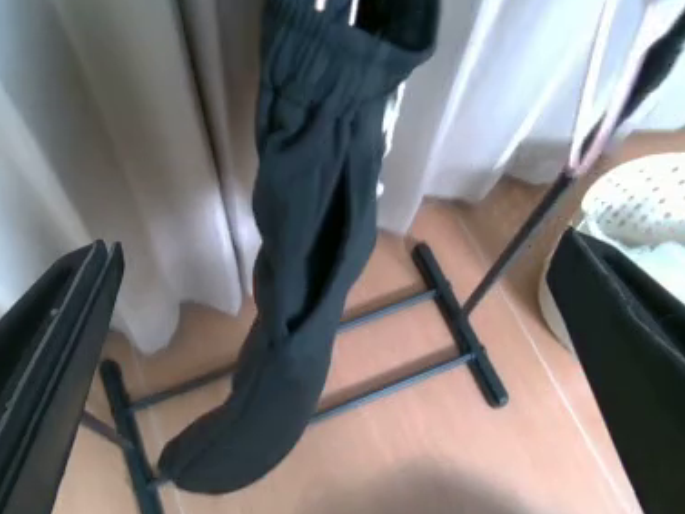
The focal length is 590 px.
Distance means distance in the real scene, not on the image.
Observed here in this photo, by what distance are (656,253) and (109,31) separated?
1.232 meters

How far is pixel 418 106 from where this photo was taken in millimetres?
1028

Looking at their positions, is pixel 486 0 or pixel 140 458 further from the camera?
pixel 140 458

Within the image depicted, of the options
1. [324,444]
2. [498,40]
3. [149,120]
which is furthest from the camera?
[324,444]

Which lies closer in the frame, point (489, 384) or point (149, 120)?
point (149, 120)

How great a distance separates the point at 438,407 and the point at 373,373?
0.156 meters

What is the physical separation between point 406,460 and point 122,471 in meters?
0.584

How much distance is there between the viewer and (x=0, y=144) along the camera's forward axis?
67.2 cm

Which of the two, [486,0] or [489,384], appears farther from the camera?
[489,384]

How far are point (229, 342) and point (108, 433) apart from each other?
373 millimetres

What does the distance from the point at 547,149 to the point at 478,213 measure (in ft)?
0.699

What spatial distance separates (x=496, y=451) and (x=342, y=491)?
0.334 m

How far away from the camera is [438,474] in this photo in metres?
1.230

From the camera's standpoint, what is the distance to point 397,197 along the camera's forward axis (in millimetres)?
1284

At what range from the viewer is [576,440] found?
4.222 feet

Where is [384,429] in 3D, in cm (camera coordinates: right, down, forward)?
(8.5, 36.4, 126.0)

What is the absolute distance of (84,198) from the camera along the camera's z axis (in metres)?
0.770

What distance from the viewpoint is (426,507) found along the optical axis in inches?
47.27

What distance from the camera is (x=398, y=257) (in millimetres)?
1436

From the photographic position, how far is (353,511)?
3.884 feet

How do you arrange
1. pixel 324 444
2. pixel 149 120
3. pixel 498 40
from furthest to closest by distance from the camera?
pixel 324 444 → pixel 498 40 → pixel 149 120

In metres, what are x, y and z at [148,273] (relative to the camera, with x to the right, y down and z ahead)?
(-0.356, 0.029, 1.063)

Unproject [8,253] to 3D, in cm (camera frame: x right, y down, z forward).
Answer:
(-49.8, -0.7, 84.8)
